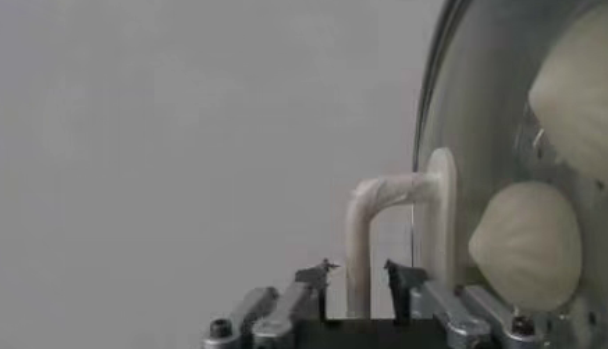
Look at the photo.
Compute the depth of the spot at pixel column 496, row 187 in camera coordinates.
The depth is 293 millimetres.

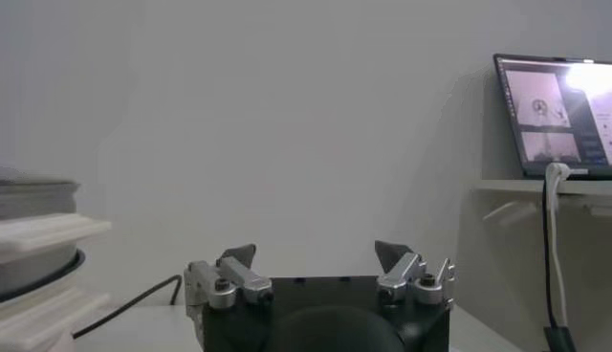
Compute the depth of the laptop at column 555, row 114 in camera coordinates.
The depth is 594 millimetres.

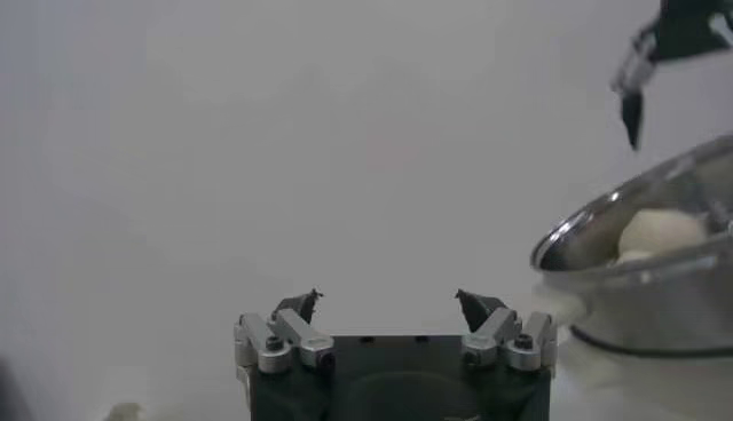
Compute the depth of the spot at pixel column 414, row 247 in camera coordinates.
The depth is 625 millimetres.

